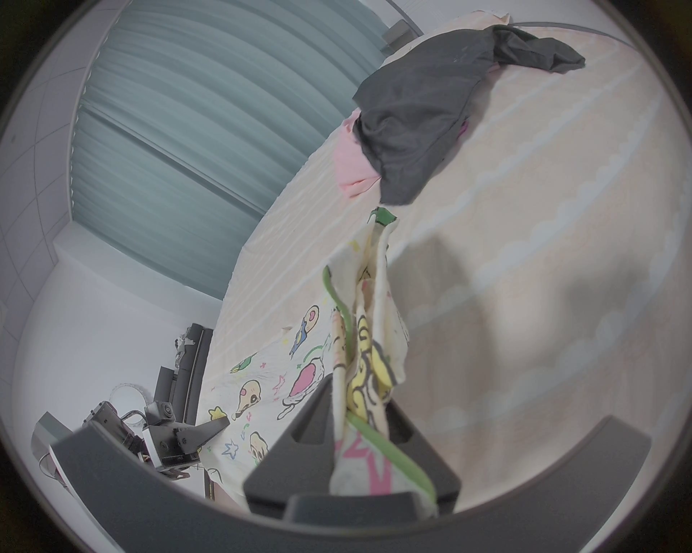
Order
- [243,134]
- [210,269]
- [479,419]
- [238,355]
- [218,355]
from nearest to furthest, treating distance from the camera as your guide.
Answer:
[479,419] < [238,355] < [218,355] < [243,134] < [210,269]

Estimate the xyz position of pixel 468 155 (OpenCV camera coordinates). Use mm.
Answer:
(138, -136, 163)

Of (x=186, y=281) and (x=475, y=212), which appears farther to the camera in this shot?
(x=186, y=281)

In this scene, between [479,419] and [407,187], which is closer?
[479,419]

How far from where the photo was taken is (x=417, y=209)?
191 millimetres

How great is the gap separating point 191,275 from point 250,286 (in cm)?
204.4

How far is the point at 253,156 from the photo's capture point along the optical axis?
3.840ft

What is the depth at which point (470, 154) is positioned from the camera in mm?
161

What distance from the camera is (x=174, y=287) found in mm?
1884

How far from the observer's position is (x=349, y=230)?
0.915 ft

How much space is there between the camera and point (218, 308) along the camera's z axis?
224.8cm

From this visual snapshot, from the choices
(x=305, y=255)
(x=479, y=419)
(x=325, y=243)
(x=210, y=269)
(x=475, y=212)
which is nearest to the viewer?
(x=479, y=419)

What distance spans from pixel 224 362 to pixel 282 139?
1408mm

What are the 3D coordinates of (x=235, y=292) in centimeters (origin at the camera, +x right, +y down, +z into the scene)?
(-52.4, 7.3, 81.5)

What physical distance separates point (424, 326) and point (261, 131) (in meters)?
1.56

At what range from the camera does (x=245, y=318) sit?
49.8cm

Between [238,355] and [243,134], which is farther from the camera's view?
[243,134]

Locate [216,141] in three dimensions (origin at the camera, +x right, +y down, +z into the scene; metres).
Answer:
(-0.961, -1.009, 1.016)

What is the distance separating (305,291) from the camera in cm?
29.6

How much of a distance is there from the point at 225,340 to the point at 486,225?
0.78m

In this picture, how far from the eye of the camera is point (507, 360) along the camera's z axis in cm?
8.3

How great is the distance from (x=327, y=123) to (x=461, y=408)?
1.54 m

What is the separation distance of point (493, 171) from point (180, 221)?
2204mm
